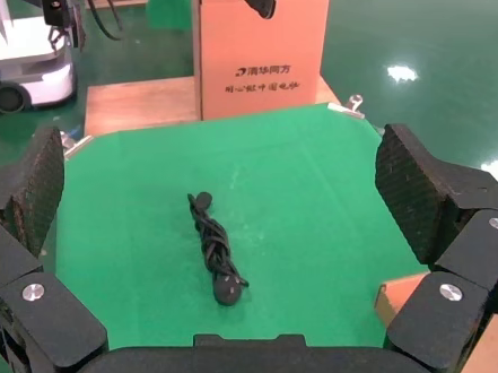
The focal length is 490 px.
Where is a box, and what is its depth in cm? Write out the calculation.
Location: (256, 53)
Edges: (195, 25), (327, 19)
Span in pixels = sqrt((327 - 195)^2 + (25 - 19)^2) = 132 px
True span: about 41.3 cm
Depth = focal length * true span / span in pixels = 490 * 41.3 / 132 = 153.3 cm
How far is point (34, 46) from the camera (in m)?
2.19
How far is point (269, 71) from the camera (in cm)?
164.5
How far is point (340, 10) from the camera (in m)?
2.83
